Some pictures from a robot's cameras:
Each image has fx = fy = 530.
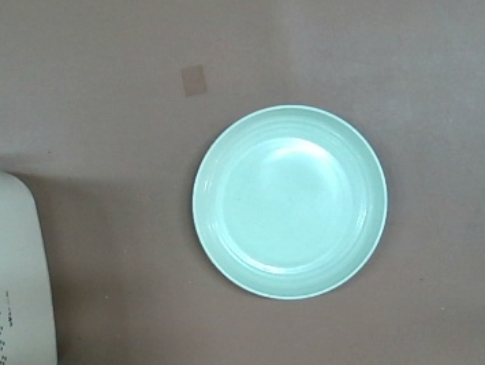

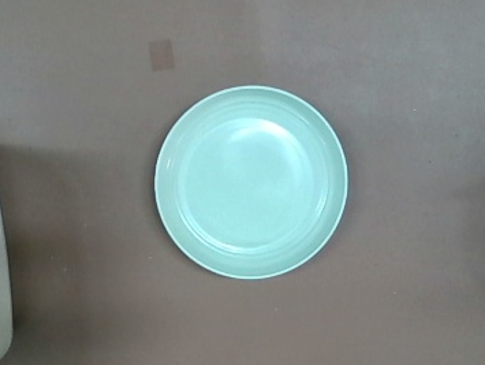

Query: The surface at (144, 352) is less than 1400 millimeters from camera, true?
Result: Yes.
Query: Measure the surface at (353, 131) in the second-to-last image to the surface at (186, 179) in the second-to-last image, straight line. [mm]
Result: 179
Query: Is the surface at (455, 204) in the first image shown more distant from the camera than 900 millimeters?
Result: No.
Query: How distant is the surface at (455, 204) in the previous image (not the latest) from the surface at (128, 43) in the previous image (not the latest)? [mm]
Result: 385
